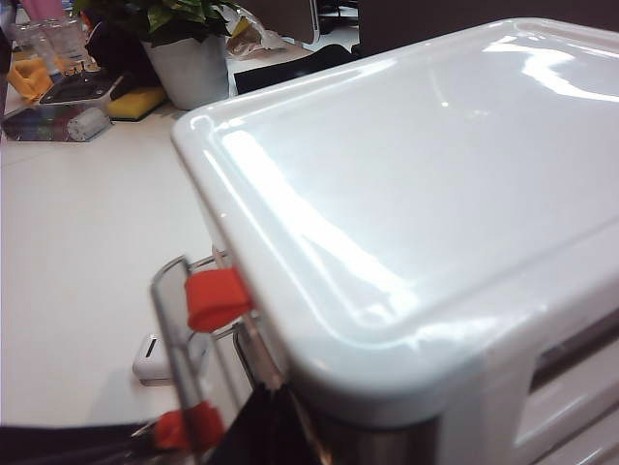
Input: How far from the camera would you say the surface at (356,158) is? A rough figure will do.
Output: 12 cm.
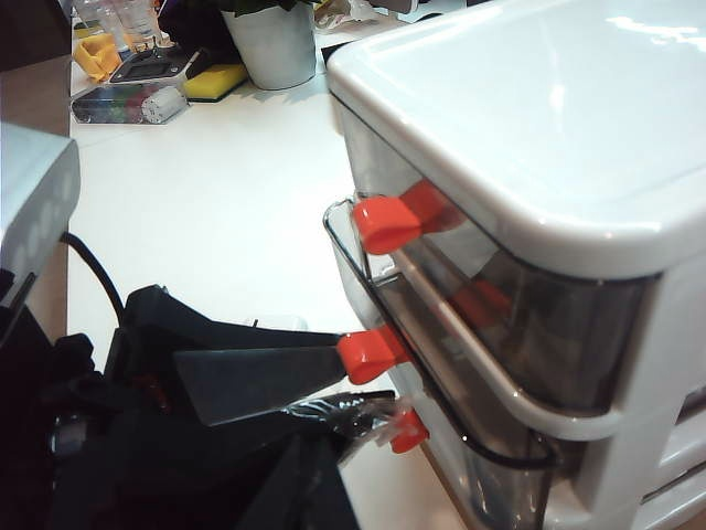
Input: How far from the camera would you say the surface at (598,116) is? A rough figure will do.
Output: 11 cm.
